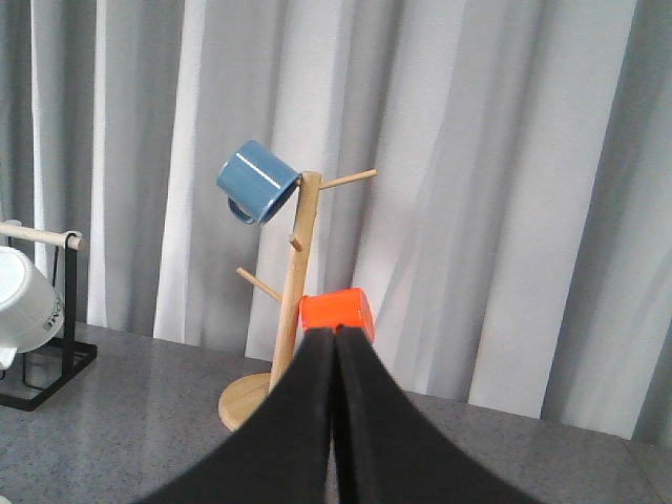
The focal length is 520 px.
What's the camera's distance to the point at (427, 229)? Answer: Looks like 25.3 inches.
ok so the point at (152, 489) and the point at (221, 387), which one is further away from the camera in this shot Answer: Looks like the point at (221, 387).
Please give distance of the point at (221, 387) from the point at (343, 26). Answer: Approximately 18.2 inches.
